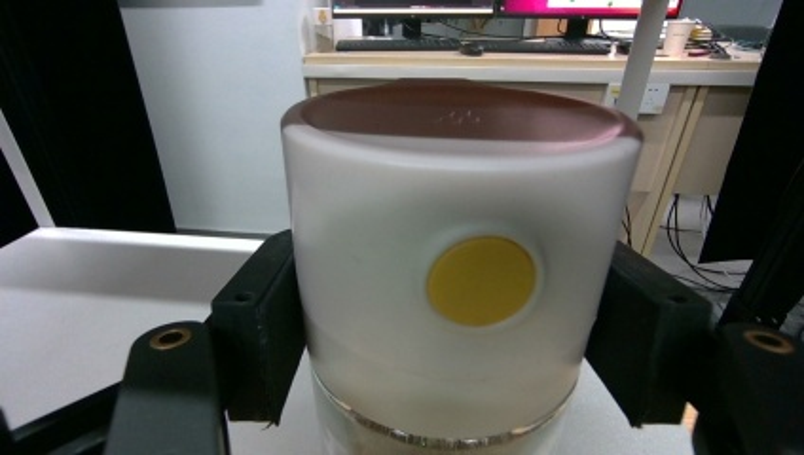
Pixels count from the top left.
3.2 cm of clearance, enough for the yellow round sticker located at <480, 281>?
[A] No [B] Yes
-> B
